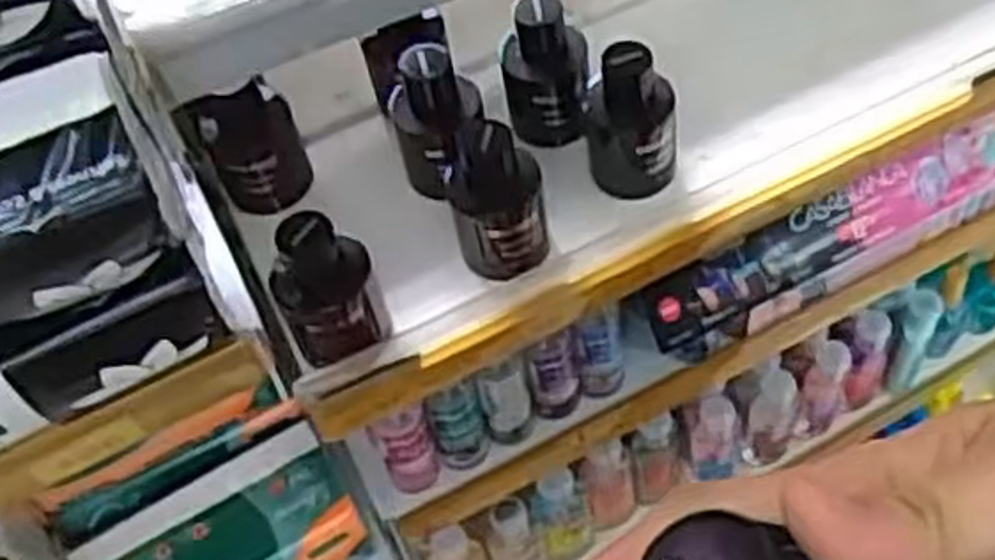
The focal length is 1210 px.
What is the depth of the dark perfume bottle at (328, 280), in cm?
60.9
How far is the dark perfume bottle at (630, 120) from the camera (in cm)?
67.9
